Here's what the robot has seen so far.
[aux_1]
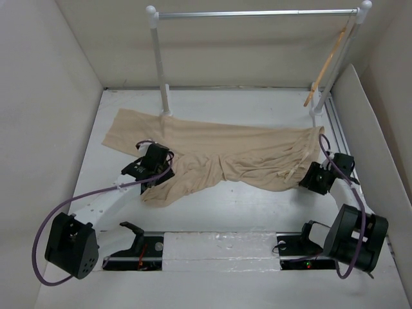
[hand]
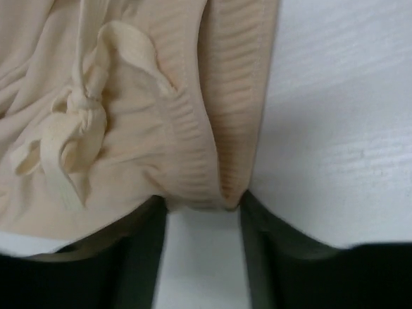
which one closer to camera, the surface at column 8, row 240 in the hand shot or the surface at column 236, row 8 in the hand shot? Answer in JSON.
{"answer": "surface at column 236, row 8 in the hand shot"}
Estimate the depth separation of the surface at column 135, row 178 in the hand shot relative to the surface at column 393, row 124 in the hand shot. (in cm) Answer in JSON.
{"answer_cm": 3.0}
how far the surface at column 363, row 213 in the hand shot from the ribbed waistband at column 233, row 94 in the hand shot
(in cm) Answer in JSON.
{"answer_cm": 8.6}
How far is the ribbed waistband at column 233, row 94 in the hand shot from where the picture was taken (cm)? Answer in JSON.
{"answer_cm": 12.6}
